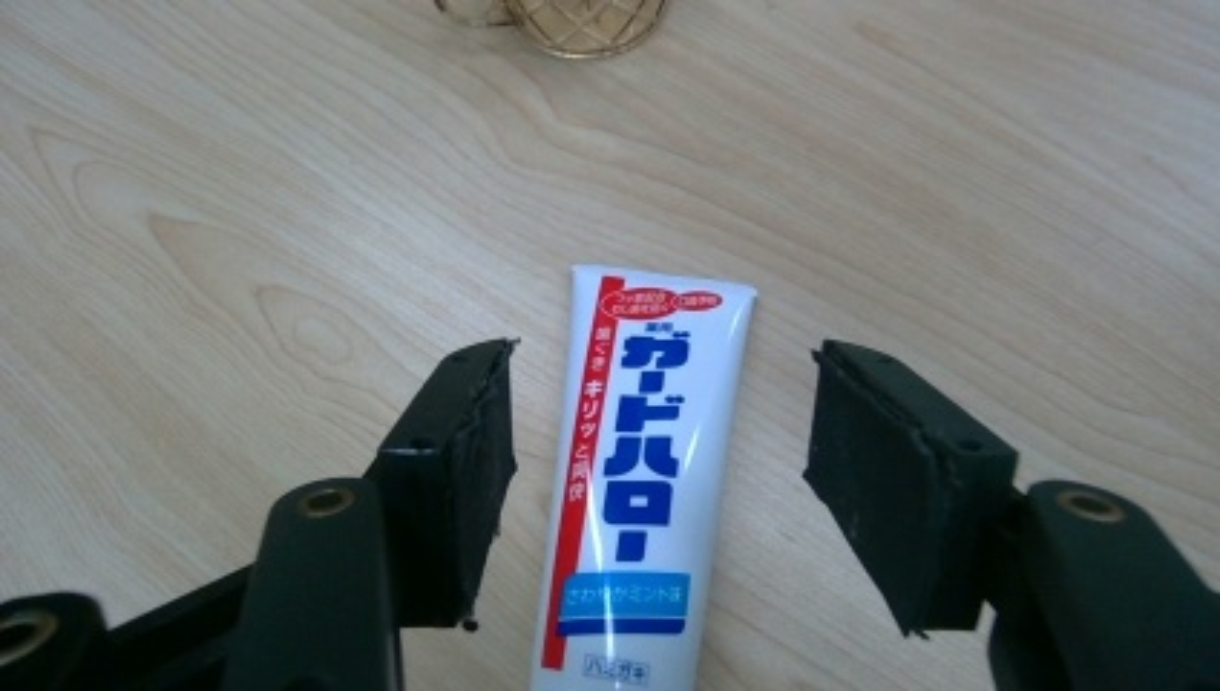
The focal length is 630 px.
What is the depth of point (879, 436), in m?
0.082
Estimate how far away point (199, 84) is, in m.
0.254
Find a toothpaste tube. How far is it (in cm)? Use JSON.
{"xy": [657, 323], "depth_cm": 19.4}
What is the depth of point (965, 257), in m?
0.215
